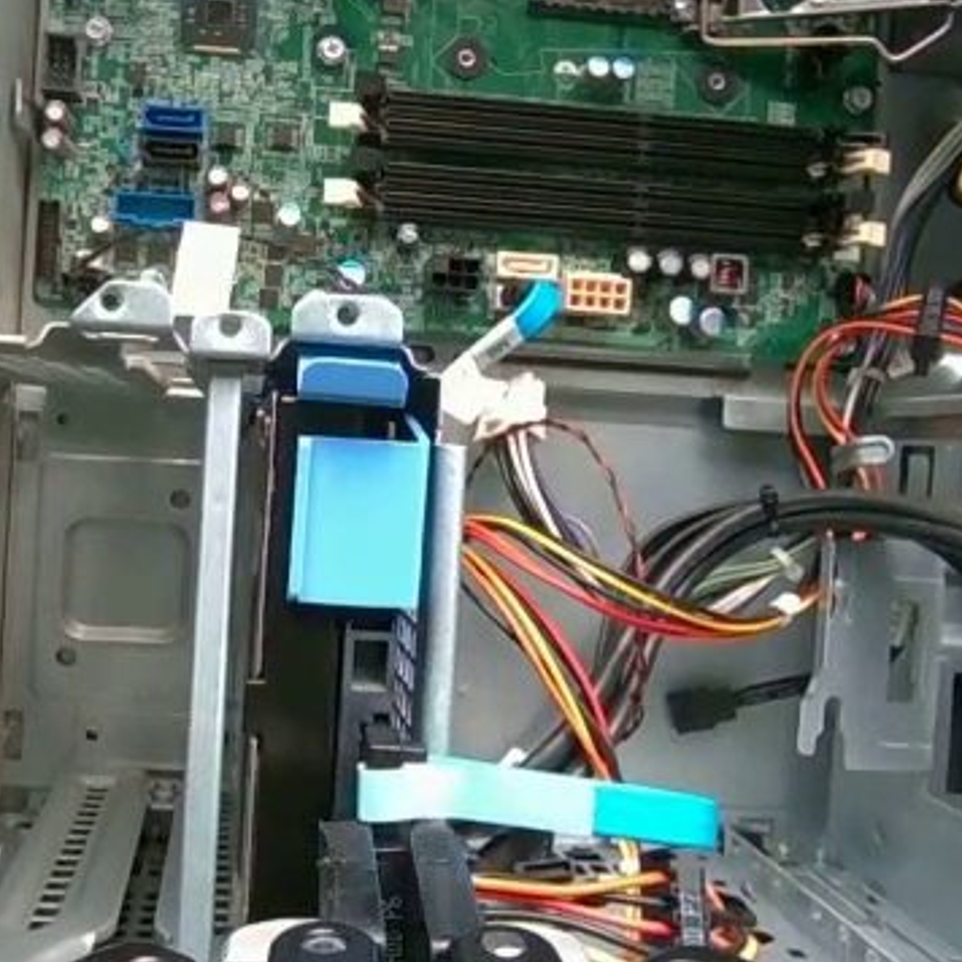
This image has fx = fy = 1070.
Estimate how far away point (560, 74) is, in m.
0.31
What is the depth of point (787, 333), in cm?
31.7
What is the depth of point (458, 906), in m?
0.13
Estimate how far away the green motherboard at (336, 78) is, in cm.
31.3
